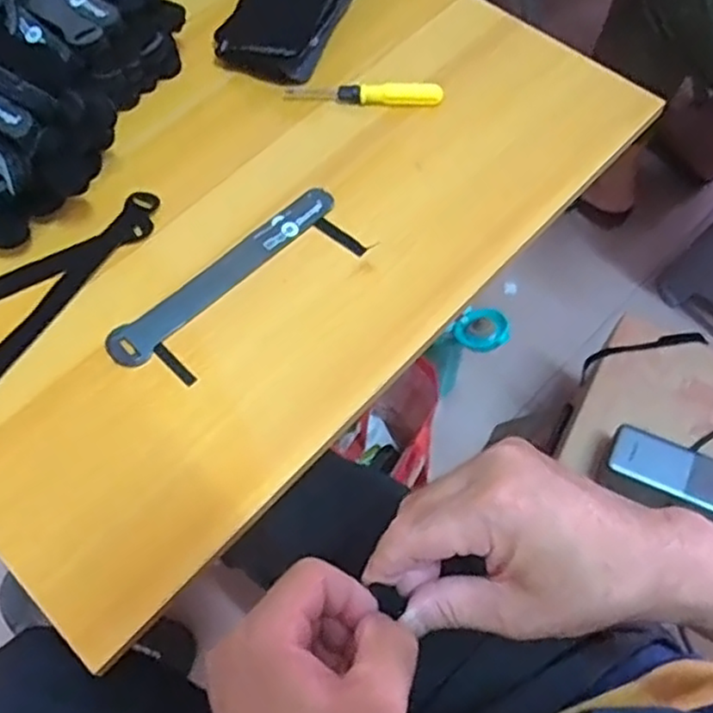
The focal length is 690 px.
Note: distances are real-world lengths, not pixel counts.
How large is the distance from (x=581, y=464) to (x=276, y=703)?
0.526 meters

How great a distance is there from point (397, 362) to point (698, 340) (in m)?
0.451

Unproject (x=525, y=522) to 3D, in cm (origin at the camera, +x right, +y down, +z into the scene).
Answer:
(7.0, 6.9, 28.6)

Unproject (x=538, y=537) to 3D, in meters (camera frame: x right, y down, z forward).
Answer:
(0.075, 0.075, 0.286)

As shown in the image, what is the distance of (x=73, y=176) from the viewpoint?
0.500m

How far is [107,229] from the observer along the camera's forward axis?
0.533 m

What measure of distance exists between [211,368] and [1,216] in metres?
0.189

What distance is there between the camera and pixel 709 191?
1109mm

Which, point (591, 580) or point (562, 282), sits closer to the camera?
point (591, 580)

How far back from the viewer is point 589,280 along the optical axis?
106.7cm

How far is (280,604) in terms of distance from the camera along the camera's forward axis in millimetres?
298

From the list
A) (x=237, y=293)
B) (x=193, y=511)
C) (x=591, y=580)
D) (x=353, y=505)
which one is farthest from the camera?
(x=353, y=505)

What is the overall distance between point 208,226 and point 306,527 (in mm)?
264

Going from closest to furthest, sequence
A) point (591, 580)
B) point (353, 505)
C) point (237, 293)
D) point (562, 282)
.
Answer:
point (591, 580) → point (237, 293) → point (353, 505) → point (562, 282)

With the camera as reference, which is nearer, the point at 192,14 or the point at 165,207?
the point at 165,207

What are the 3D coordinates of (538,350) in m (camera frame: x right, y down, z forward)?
(0.272, -0.008, 1.033)

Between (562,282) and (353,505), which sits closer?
(353,505)

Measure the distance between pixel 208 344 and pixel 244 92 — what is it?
0.800 feet

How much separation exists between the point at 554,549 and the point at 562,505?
2.0 cm

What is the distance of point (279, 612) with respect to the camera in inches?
11.59

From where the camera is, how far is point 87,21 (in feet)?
1.725

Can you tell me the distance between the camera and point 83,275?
1.683 feet

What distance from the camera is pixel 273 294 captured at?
50.6 centimetres
